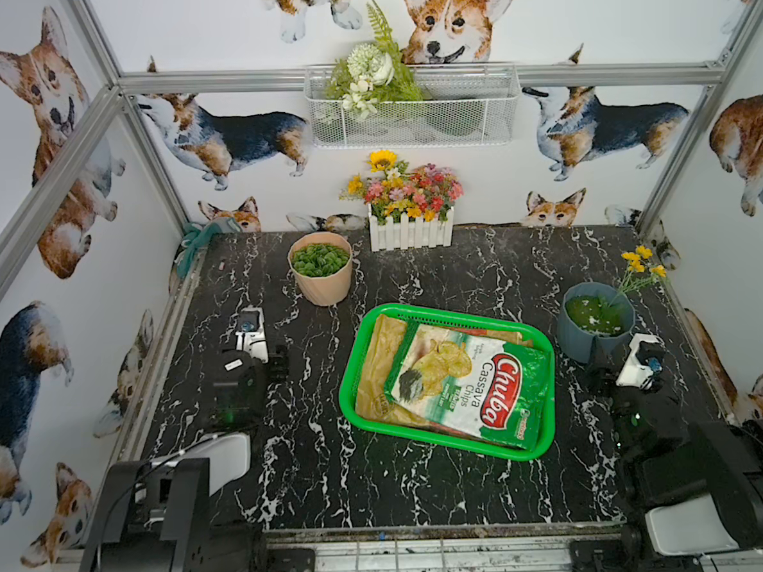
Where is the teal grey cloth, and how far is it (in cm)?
(206, 253), 121.2 cm
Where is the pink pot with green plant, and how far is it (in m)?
(321, 263), 1.019 m
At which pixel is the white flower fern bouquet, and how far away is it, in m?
(372, 75), 0.799 m
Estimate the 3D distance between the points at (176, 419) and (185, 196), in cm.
54.3
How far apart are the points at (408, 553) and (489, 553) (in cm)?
13.1
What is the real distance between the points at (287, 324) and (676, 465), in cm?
76.4
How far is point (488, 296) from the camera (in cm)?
111.4
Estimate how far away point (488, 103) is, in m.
0.860
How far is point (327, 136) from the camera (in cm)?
91.0
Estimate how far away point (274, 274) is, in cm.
116.0
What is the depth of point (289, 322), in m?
1.065
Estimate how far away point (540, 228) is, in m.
1.254
